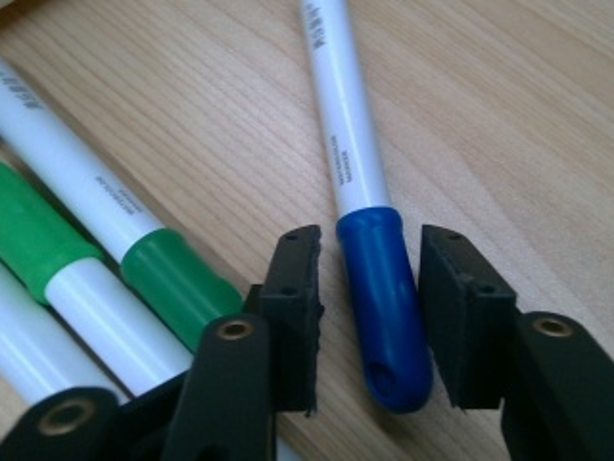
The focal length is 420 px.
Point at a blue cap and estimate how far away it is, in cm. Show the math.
Location: (396, 360)
Edge pixels: (366, 210), (406, 412)
Apparent span = √((406 − 366)² + (412 − 210)²) = 206 px
Real span ≈ 4.1 cm
Depth = focal length × real span ÷ apparent span = 420 × 4.1 ÷ 206 = 8.4 cm
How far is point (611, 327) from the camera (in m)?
0.111
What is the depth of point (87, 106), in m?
0.131
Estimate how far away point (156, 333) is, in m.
0.095
